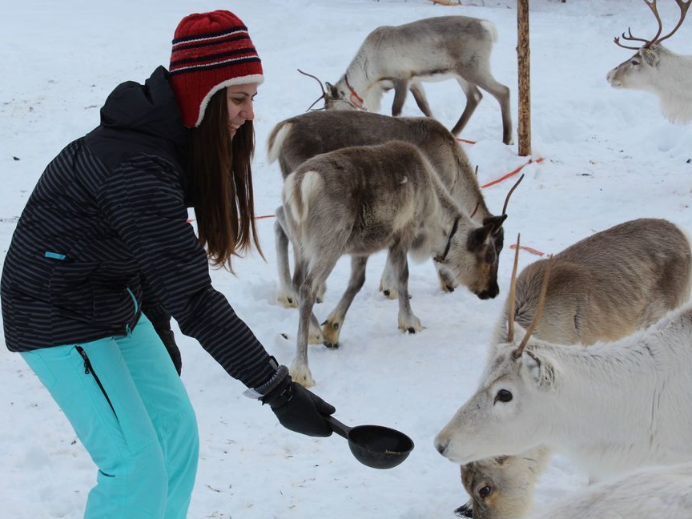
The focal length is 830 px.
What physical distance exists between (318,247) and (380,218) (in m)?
0.45

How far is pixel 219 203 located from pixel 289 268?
144 inches

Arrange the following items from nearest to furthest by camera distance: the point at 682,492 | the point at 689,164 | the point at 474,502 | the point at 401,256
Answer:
the point at 682,492
the point at 474,502
the point at 401,256
the point at 689,164

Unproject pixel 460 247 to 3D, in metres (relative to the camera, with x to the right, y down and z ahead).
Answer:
(0.78, -0.08, 5.69)

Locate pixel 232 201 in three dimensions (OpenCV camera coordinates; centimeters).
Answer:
(-37, -19, 269)

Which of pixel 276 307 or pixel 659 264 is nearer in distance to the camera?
pixel 659 264

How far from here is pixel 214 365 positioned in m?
5.16

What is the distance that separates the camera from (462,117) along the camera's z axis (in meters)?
10.5

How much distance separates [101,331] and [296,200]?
2.73 metres

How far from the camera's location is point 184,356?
5289 mm

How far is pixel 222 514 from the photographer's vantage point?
359cm

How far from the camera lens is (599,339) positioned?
4124mm

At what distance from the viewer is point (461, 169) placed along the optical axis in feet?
21.4

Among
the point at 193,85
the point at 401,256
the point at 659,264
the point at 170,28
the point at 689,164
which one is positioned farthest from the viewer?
the point at 170,28

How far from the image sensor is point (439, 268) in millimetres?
6033

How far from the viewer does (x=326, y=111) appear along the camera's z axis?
22.7ft

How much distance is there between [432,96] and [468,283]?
20.9ft

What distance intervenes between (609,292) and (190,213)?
16.5 ft

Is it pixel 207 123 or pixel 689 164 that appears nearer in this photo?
pixel 207 123

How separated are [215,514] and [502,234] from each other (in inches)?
122

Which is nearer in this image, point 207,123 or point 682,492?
point 682,492

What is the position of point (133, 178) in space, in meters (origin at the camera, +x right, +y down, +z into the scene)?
(-0.57, -0.22, 2.22)

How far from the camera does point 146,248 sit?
219 cm
